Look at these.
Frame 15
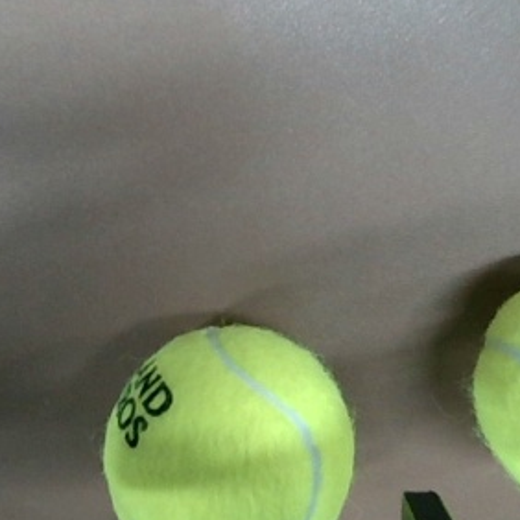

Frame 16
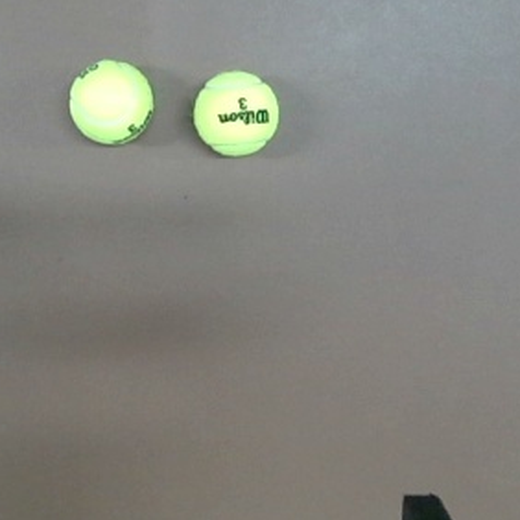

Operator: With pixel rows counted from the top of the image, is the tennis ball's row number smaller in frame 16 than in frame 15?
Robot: yes
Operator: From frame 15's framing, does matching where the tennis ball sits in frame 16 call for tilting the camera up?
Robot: no
